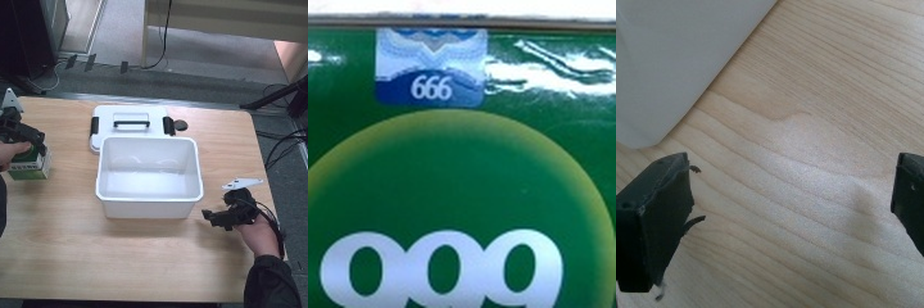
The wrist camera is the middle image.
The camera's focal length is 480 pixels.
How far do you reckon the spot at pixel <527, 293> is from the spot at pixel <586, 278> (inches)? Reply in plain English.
distance from the spot at pixel <527, 293> to the spot at pixel <586, 278> is roughly 0.4 inches
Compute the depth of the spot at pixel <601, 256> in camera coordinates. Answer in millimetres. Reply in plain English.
The camera sees the spot at pixel <601, 256> at a depth of 76 millimetres.
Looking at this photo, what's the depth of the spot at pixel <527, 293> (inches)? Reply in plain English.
The estimated depth of the spot at pixel <527, 293> from the camera is 2.9 inches.
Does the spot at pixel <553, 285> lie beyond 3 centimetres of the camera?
yes
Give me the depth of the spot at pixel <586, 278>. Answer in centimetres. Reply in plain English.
Along the camera's viewing axis, the spot at pixel <586, 278> is 7.6 centimetres out.
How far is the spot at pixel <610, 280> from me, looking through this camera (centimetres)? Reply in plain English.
The distance from the camera to the spot at pixel <610, 280> is 7.7 centimetres.
